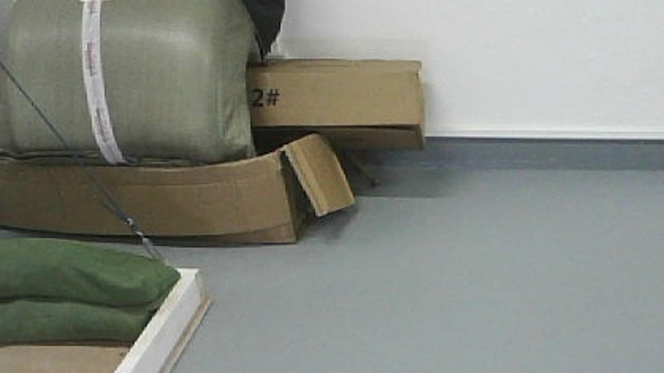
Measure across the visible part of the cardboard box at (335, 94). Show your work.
Physical size ≈ 24.7 cm
Edges: (335, 61), (335, 145)
Size in pixels = 145 − 61 = 84 px
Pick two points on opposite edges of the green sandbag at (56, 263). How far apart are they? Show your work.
Physical size ≈ 12.7 cm
Edges: (55, 299), (58, 240)
Size in pixels = √((58 − 55)² + (299 − 240)²) = 59 px
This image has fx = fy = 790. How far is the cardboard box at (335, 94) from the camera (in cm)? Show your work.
Depth = focal length × physical size / size in pixels = 790 × 24.7 / 84 = 232.3 cm
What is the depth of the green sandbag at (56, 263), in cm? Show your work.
Depth = focal length × physical size / size in pixels = 790 × 12.7 / 59 = 170.1 cm
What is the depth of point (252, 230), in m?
2.093
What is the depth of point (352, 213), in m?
2.298
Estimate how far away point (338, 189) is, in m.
2.211
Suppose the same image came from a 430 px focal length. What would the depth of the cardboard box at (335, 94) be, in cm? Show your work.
Depth = focal length × physical size / size in pixels = 430 × 24.7 / 84 = 126.4 cm
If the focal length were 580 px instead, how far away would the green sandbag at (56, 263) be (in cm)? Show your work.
Depth = focal length × physical size / size in pixels = 580 × 12.7 / 59 = 124.8 cm
